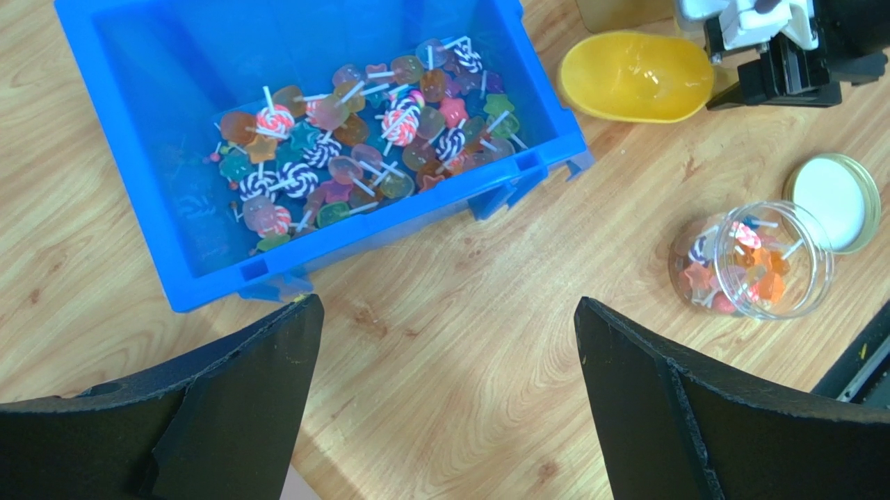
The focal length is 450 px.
What's the biggest dimension of the yellow scoop at x=635, y=75?
Answer:
11.5 centimeters
Camera-to-yellow scoop at x=635, y=75 range?
Answer:
33.4 centimeters
What's the grasp width for the yellow scoop at x=635, y=75?
Answer:
6.3 centimeters
Do you think the blue bin at x=181, y=57 or the gold metal lid at x=866, y=237 is closer to the camera?
Answer:
the blue bin
